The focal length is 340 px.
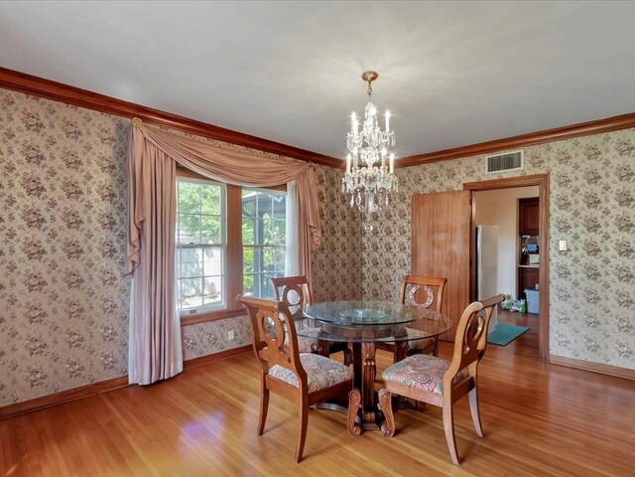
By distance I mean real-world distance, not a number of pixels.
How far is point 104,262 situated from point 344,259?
125 inches

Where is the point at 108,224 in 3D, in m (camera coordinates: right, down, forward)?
(-1.81, -0.12, 2.95)

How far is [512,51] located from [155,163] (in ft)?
9.60

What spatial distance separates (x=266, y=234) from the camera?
14.0 ft

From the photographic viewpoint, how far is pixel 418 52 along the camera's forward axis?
216 cm

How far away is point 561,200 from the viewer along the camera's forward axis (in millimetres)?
3689

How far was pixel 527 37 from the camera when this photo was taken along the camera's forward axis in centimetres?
201

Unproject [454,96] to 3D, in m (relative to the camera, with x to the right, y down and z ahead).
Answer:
(1.14, -1.17, 2.81)

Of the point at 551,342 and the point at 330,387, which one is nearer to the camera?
the point at 330,387

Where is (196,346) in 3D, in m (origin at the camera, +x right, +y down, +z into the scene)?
(-1.25, 1.12, 3.54)

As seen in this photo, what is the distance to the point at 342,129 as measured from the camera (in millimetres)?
3641

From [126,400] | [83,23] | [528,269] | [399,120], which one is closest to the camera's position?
[83,23]

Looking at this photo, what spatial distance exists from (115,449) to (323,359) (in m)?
1.40

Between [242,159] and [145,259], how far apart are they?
1.49m

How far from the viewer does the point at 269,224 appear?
4.30 meters

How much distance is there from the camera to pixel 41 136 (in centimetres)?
263

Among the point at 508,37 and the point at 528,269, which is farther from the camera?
the point at 528,269

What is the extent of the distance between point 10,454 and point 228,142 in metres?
3.07

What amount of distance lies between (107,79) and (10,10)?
2.49 feet

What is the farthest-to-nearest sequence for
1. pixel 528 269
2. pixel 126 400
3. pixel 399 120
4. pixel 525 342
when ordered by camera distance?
pixel 528 269 > pixel 525 342 > pixel 399 120 > pixel 126 400

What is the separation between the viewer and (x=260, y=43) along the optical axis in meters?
2.07

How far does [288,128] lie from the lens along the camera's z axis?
11.9ft

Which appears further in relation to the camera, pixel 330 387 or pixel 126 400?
pixel 126 400
